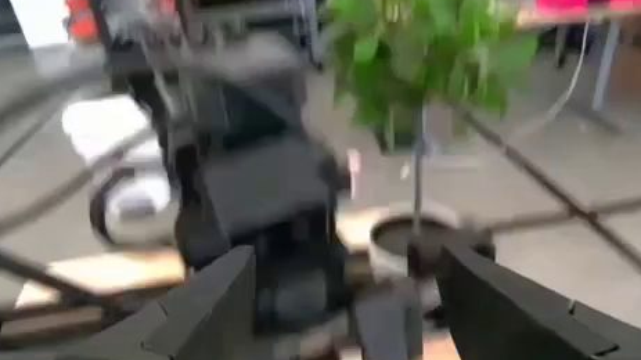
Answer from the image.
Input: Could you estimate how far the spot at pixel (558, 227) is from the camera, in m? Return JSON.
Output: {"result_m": 2.10}
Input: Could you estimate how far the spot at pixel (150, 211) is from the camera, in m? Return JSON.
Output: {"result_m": 2.45}
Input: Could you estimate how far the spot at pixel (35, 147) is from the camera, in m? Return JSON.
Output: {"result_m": 3.38}
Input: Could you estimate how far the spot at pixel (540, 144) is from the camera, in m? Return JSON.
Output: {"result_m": 2.77}
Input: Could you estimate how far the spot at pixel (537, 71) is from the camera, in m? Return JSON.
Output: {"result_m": 3.86}
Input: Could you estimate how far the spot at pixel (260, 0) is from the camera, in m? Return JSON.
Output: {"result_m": 4.11}
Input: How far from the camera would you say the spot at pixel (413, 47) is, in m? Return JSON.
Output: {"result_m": 0.42}
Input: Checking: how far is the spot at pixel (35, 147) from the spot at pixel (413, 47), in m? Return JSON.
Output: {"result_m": 3.76}
